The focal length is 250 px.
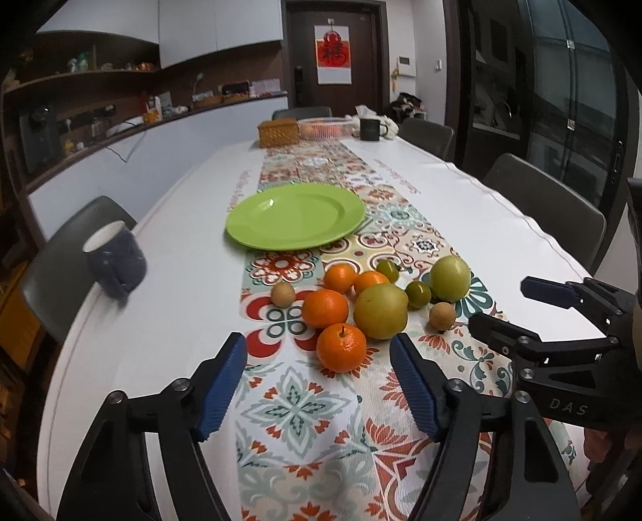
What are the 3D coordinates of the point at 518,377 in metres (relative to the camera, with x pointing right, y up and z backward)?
(0.105, -0.055, -0.088)

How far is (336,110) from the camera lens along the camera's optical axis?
208.0cm

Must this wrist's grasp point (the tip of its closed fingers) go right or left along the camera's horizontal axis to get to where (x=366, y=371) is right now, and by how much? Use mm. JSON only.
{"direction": "right", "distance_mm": 41}

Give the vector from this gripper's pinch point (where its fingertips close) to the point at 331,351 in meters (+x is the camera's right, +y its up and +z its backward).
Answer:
(0.010, -0.026, -0.051)

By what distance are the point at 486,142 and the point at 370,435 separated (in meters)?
2.465

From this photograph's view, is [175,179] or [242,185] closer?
[242,185]

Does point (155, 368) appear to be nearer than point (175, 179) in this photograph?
Yes

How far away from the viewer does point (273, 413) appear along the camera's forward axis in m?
0.169

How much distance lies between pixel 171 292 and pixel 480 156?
2443mm

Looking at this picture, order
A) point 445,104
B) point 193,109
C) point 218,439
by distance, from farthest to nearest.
point 193,109
point 445,104
point 218,439

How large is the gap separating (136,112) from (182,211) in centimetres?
197.8

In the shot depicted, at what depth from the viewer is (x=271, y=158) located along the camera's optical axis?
73.2cm

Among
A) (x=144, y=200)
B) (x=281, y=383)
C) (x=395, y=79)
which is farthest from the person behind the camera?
(x=395, y=79)

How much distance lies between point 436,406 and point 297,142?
1016 millimetres

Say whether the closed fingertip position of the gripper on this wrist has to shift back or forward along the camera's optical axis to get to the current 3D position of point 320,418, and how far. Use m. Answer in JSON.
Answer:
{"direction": "forward", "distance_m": 0.035}

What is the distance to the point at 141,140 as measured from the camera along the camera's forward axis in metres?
0.996

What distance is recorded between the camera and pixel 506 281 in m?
0.262

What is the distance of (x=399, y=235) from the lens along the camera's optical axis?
1.139 feet

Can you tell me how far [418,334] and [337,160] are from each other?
58.5 cm

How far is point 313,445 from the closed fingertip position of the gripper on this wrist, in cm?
9.4

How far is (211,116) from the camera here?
156.4cm

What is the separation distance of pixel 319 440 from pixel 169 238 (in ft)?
1.334

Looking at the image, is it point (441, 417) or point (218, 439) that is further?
point (218, 439)

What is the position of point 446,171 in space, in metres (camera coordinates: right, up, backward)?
(0.370, 0.292, -0.602)

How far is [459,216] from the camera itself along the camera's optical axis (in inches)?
15.50

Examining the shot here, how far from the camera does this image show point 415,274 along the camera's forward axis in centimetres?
28.3

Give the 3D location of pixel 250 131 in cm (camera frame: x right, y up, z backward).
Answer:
(-55.3, 114.5, -171.8)
